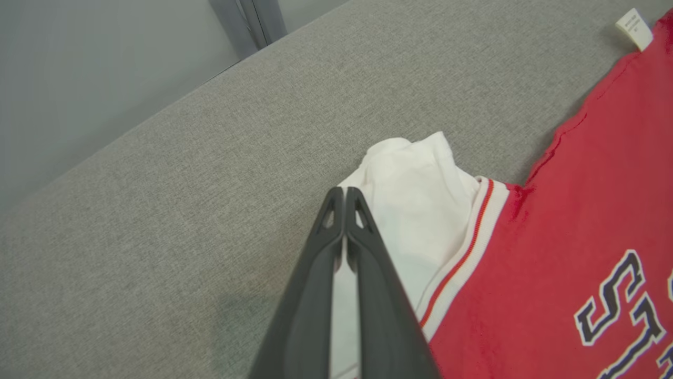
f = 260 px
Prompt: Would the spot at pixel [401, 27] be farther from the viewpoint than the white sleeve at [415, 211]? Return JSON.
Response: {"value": true}

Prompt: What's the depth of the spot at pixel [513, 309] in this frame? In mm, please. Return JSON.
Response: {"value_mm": 152}

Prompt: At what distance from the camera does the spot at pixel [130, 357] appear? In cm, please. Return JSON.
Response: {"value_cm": 15.0}

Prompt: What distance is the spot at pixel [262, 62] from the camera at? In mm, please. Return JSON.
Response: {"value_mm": 225}

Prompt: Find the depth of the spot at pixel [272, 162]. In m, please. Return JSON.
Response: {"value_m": 0.184}

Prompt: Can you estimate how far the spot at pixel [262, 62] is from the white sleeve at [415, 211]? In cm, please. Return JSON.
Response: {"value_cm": 18.0}

